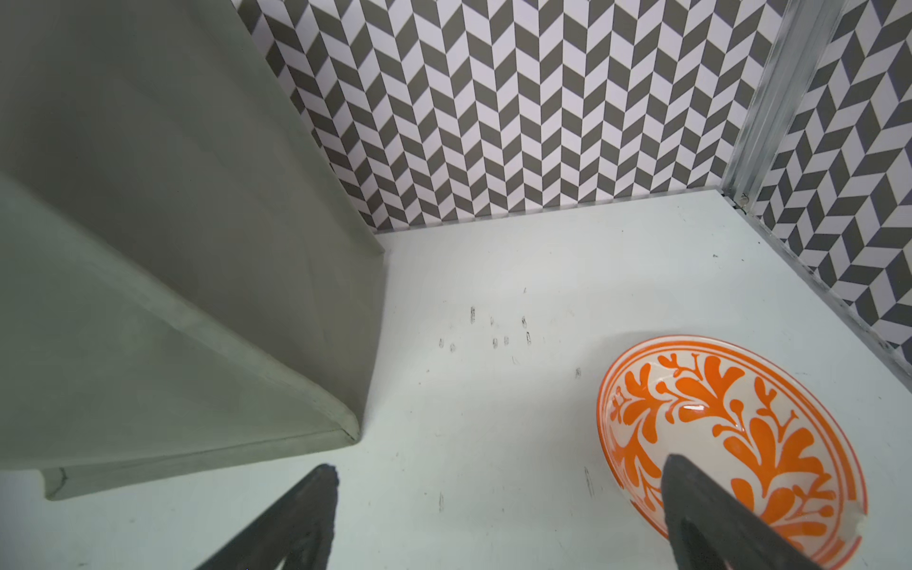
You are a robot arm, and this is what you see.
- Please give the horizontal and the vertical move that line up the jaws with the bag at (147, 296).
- 0.145 m to the left, 0.027 m up
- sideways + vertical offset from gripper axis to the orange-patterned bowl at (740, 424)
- 0.164 m to the right, 0.071 m down
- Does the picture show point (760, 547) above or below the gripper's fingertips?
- below
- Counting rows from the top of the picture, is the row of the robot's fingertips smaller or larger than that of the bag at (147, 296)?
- larger
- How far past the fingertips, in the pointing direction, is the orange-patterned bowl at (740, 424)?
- about 0.087 m
